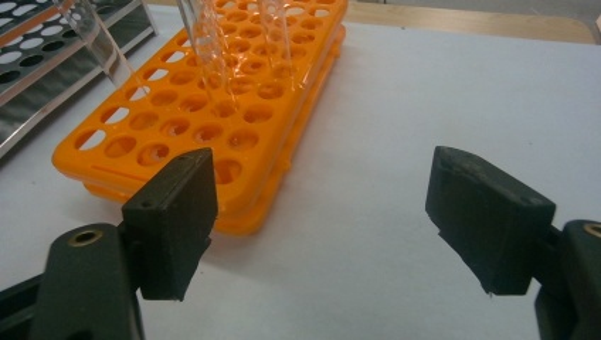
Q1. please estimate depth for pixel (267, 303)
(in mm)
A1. about 162 mm

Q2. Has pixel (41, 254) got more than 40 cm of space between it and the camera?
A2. nope

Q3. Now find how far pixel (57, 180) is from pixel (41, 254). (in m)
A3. about 0.060 m

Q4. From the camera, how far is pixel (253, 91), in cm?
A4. about 19.7 cm

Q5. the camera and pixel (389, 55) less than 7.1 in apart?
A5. nope

